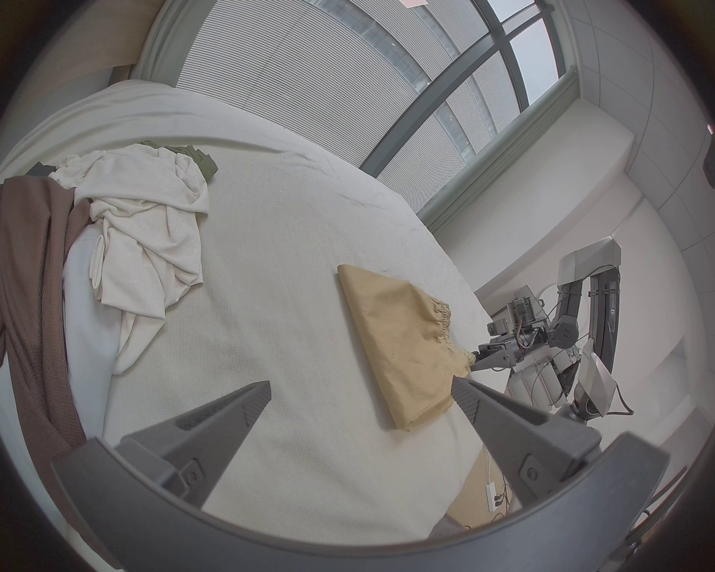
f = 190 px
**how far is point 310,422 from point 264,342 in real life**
About 93 mm.

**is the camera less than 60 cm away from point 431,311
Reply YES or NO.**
YES

